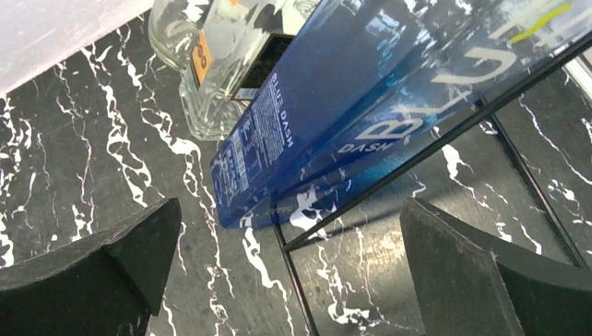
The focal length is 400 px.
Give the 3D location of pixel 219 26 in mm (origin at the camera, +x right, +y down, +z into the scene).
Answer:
(-51, -95, 265)

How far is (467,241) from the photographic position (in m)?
0.098

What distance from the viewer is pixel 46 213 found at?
403 millimetres

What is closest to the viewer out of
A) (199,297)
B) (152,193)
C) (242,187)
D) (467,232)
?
(467,232)

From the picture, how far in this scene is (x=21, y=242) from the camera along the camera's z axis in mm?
402

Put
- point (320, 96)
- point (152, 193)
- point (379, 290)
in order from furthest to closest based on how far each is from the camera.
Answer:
point (152, 193) → point (379, 290) → point (320, 96)

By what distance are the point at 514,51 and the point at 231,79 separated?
7.24 inches

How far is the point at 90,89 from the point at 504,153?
410 mm

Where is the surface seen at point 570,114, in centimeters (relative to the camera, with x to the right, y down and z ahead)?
(21.0, -4.1, 30.3)

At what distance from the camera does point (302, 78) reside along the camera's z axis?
0.187 m

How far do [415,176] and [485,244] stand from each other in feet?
0.756

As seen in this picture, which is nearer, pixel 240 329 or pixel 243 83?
pixel 243 83

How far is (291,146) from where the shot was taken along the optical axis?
0.201m

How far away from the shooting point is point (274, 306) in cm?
32.4

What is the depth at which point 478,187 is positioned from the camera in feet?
1.009

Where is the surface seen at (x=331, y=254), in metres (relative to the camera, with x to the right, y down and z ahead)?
(0.028, 0.069, 0.323)

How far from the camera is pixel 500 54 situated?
0.428 ft

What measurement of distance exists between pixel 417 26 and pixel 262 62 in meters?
0.138

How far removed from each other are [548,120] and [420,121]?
19.7cm

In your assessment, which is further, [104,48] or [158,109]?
[104,48]

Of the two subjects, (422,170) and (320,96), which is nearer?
(320,96)

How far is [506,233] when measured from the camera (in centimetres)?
29.5

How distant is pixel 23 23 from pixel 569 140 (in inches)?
20.28
